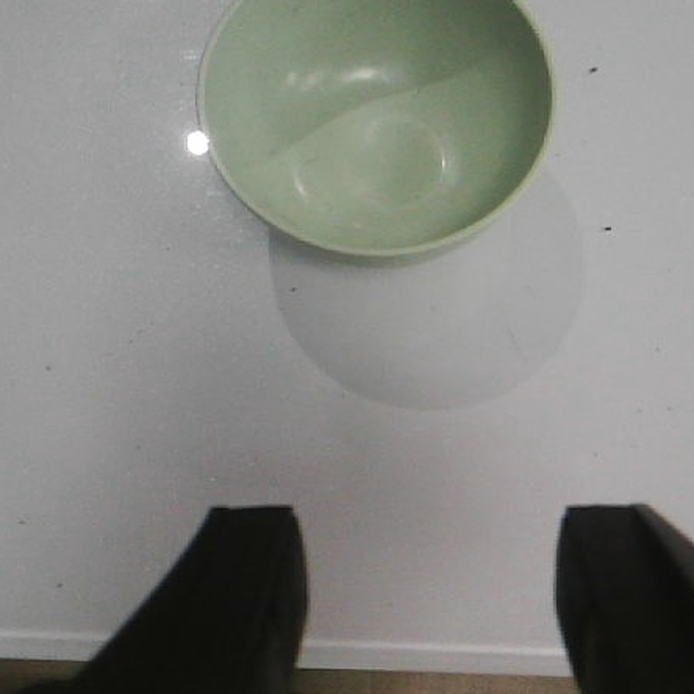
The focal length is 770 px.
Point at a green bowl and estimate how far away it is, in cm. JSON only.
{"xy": [377, 125], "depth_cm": 35.5}
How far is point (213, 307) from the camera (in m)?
0.326
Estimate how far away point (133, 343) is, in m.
0.321
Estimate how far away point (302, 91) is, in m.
0.353
